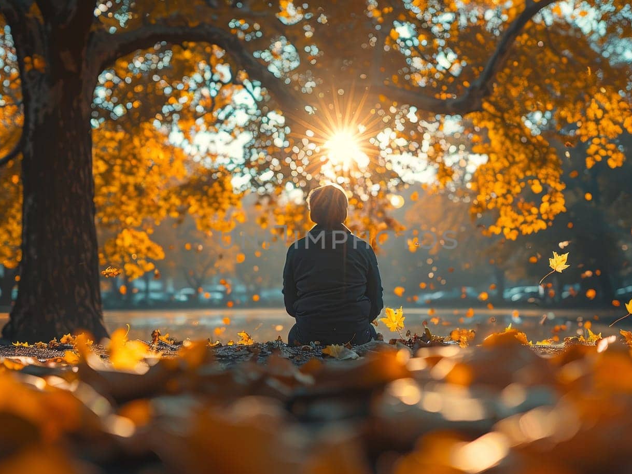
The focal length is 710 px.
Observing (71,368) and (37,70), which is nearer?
(71,368)

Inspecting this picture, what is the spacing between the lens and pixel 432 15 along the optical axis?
1222cm

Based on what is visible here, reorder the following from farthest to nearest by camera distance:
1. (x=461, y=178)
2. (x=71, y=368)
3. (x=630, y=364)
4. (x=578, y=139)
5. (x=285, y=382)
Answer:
(x=461, y=178)
(x=578, y=139)
(x=71, y=368)
(x=285, y=382)
(x=630, y=364)

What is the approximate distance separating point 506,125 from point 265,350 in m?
9.54

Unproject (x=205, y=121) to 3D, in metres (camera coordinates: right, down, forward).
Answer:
(-2.33, -2.42, 15.03)

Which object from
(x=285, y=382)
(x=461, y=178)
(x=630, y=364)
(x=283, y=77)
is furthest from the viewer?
(x=461, y=178)

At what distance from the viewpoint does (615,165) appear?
12.5 meters

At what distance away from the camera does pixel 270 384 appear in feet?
4.24

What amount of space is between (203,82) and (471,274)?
60136 millimetres

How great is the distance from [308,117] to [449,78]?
13.0ft

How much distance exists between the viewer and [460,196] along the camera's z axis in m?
36.8

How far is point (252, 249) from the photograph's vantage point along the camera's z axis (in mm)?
64563

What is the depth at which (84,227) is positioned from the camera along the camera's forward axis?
9031mm

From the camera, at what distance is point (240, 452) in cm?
67

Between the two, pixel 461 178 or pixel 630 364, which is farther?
pixel 461 178

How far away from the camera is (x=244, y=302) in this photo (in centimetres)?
6972

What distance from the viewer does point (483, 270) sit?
2704 inches

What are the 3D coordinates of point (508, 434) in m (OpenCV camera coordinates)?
(0.21, 0.22, 0.77)

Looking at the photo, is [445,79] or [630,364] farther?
[445,79]

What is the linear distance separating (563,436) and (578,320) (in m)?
29.7

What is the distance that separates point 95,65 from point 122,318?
28.3 meters

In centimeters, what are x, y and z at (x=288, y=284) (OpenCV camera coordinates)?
(-23, 39, 593)

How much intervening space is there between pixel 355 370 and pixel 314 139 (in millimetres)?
9809
